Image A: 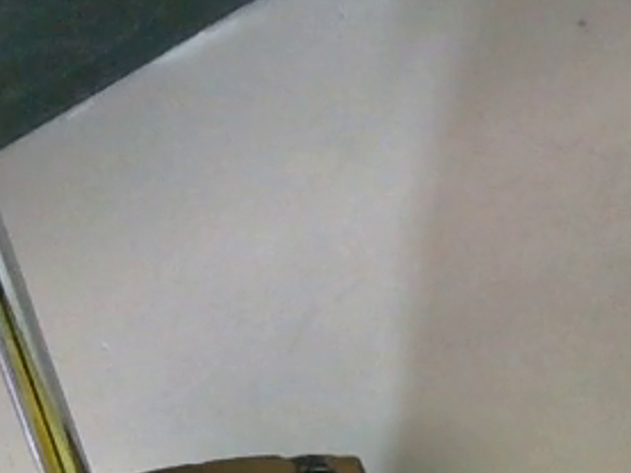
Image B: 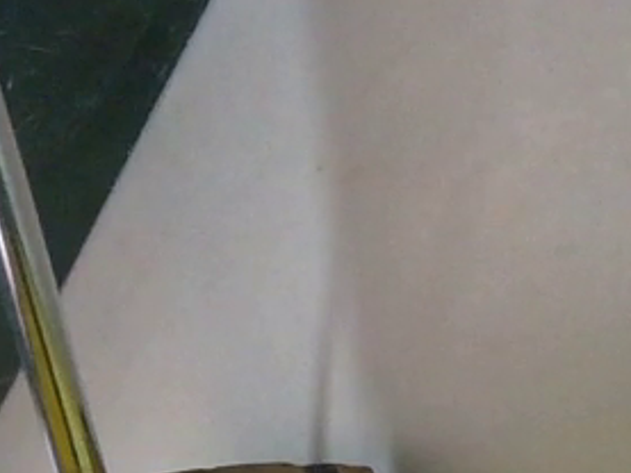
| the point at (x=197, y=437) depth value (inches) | 4.3 |
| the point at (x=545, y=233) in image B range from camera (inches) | 3.1 |
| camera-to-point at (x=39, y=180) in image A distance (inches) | 4.7 |
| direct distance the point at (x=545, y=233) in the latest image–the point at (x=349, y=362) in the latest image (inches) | 1.0 |
